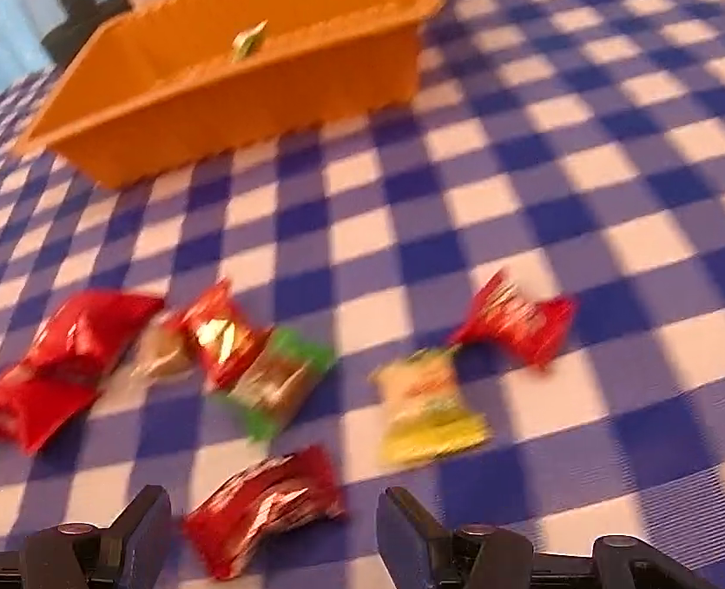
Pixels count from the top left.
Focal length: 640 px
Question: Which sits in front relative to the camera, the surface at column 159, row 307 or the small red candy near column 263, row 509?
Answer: small red candy near column 263, row 509

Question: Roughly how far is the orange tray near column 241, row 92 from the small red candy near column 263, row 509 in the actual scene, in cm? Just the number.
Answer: 24.6

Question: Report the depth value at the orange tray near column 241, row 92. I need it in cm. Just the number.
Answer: 34.6

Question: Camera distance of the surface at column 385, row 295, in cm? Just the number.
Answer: 25.6

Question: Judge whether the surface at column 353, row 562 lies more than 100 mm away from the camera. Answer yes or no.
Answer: Yes

